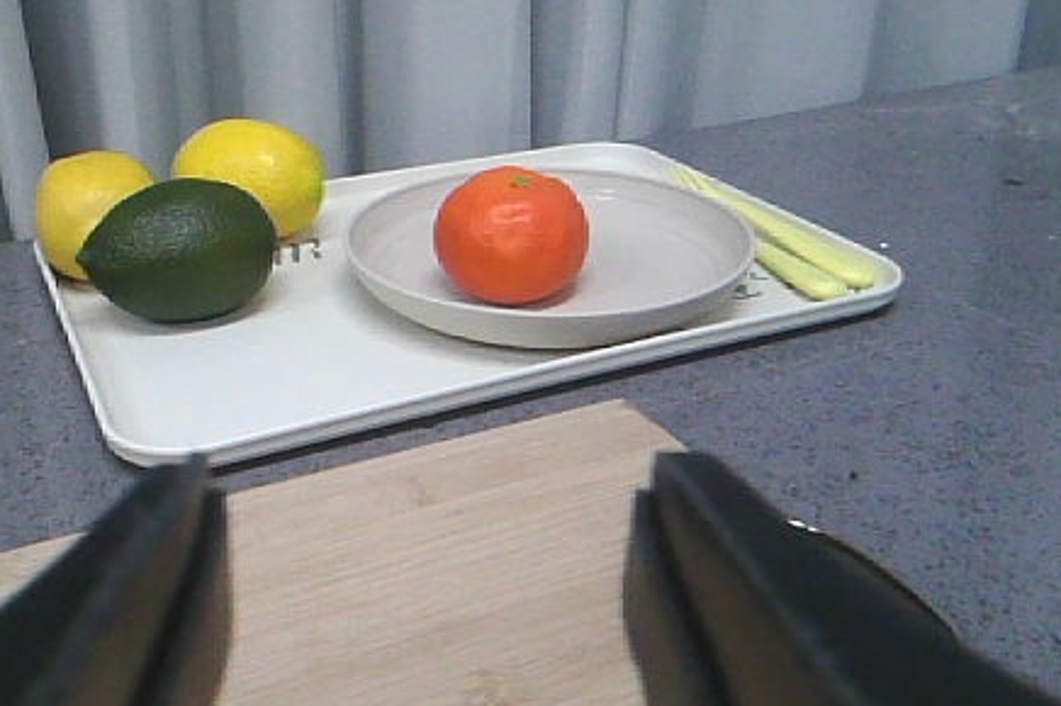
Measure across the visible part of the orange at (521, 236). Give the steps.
Real size: about 7.0 cm
Edge pixels: (434, 236), (587, 236)
Apparent size = 587 - 434 = 153 px
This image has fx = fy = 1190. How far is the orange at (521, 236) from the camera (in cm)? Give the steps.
Distance from the camera = focal length * real size / apparent size = 1190 * 7.0 / 153 = 54.4 cm
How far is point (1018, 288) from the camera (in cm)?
58.4
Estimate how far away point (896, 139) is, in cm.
81.4
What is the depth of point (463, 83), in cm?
76.9
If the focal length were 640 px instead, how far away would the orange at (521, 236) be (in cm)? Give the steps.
Distance from the camera = focal length * real size / apparent size = 640 * 7.0 / 153 = 29.3 cm
